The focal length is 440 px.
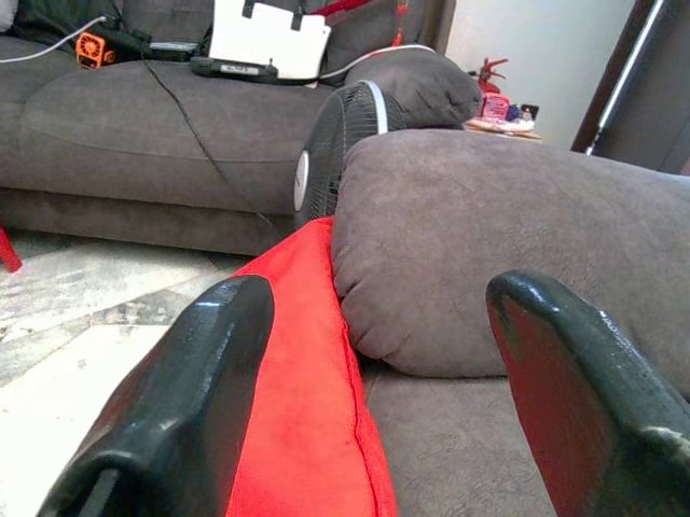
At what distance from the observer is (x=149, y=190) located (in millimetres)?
923

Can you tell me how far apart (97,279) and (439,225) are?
3.109ft

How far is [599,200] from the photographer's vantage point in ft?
1.242

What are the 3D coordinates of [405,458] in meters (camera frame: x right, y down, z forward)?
(0.040, 0.131, 0.277)

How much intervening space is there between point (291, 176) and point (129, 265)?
50.2 centimetres

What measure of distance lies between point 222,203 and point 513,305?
35.78 inches

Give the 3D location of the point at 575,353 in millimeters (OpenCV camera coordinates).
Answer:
(37, 16, 68)

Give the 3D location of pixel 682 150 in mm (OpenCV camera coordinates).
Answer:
(883, -276, 1116)

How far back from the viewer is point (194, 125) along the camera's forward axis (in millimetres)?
879

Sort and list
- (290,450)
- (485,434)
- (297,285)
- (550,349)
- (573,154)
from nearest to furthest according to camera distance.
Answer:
(550,349) < (290,450) < (485,434) < (297,285) < (573,154)

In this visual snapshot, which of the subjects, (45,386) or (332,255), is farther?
(45,386)

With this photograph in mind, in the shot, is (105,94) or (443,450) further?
(105,94)

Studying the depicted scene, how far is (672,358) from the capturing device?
34.2 centimetres

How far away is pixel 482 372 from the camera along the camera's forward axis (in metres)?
0.333

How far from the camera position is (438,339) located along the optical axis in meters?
0.327

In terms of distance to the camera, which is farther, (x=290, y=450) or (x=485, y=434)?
(x=485, y=434)

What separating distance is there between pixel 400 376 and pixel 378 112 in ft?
1.285

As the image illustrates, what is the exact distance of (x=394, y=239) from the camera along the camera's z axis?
342mm

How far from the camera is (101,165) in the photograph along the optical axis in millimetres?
892

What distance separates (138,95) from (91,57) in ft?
1.042

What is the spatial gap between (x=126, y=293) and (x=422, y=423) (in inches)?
34.92

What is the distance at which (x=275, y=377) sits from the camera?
11.73 inches

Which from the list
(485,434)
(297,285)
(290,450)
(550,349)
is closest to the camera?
(550,349)
